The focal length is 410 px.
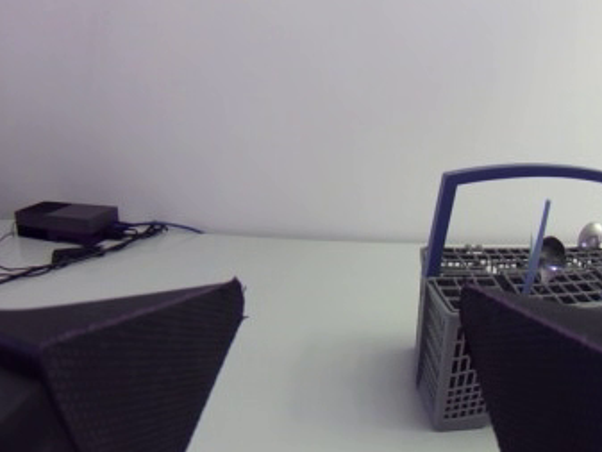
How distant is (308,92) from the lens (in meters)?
0.743

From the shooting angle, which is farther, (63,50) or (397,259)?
(63,50)

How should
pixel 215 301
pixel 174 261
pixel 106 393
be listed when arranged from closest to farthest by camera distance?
pixel 106 393 < pixel 215 301 < pixel 174 261

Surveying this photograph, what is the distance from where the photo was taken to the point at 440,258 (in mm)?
318

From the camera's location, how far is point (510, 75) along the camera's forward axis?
2.204 feet

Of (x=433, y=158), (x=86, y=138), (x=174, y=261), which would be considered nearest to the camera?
(x=174, y=261)

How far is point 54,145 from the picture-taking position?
0.863 m

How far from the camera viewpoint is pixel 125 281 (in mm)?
599

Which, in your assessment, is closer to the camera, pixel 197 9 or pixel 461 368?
pixel 461 368

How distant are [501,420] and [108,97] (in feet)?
3.068

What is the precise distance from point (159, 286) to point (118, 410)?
564 millimetres

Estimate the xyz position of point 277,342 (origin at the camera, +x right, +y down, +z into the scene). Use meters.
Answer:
(-0.029, 0.133, 0.453)

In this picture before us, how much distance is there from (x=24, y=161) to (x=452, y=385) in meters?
1.093

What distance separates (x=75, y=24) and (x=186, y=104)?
37.9 centimetres

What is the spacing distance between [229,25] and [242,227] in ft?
1.352

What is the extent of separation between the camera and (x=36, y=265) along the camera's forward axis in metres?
0.629

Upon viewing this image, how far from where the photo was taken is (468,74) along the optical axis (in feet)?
2.247

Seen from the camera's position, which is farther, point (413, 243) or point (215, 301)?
point (413, 243)

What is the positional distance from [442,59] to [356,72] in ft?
0.549

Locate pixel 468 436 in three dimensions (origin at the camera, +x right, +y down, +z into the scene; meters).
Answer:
(0.131, 0.180, 0.284)

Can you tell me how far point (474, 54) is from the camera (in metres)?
0.672

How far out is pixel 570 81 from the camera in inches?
25.60

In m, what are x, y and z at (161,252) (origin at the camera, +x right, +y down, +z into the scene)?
(-0.263, 0.053, 0.732)
